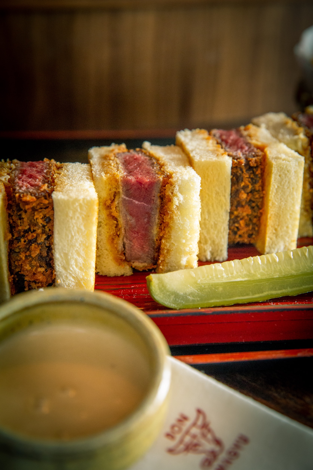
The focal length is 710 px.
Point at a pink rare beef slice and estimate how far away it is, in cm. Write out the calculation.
Position in the image: (140, 207)
Opposite edges: (137, 151), (142, 268)
Apparent size = √((142 − 137)² + (268 − 151)²) = 117 px
Real size ≈ 4.3 cm
Distance = focal length × real size / apparent size = 710 × 4.3 / 117 = 26.1 cm
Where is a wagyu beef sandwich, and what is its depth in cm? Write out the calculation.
Position in the image: (210, 191)
Opposite edges: (201, 130), (220, 260)
Apparent size = √((220 − 201)² + (260 − 130)²) = 131 px
Real size ≈ 5.1 cm
Distance = focal length × real size / apparent size = 710 × 5.1 / 131 = 27.6 cm
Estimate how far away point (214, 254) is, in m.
0.281
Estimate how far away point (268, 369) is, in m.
0.228
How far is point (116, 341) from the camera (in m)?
0.195
